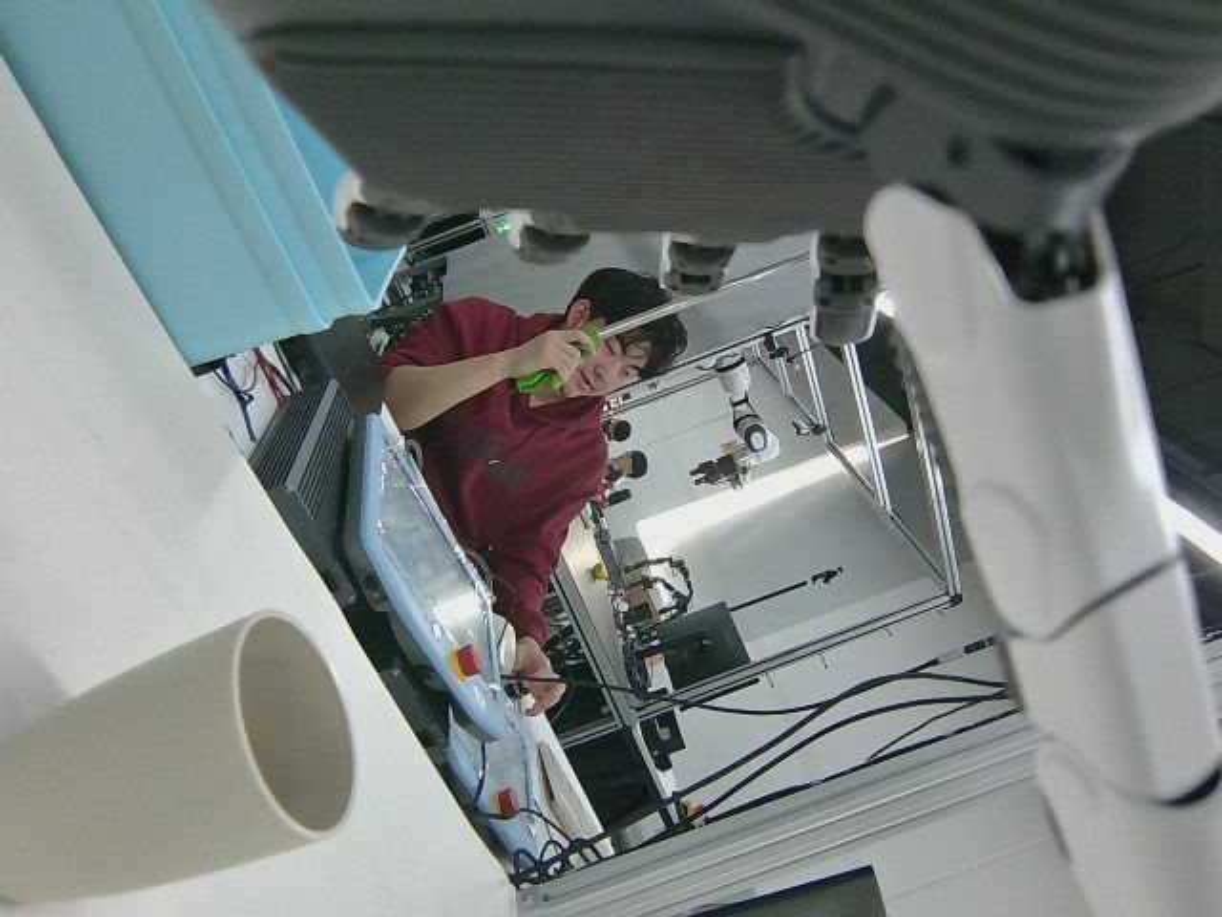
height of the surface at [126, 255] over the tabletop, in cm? The surface at [126, 255] is 0.0 centimetres above the tabletop.
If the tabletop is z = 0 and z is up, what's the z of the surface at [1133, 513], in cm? Measured up from the tabletop, the surface at [1133, 513] is at 28.4 centimetres.
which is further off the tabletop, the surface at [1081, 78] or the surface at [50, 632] The one that's higher is the surface at [1081, 78].
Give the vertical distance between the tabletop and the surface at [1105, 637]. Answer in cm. Relative to the tabletop, the height of the surface at [1105, 637] is 28.0 centimetres.
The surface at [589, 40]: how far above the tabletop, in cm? Relative to the tabletop, the height of the surface at [589, 40] is 25.3 centimetres.
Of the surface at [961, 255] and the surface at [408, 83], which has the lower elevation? Of the surface at [961, 255] and the surface at [408, 83], the surface at [408, 83] is lower.
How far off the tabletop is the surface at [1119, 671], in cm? The surface at [1119, 671] is 28.0 centimetres above the tabletop.
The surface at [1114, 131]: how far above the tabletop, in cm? Relative to the tabletop, the height of the surface at [1114, 131] is 28.6 centimetres.
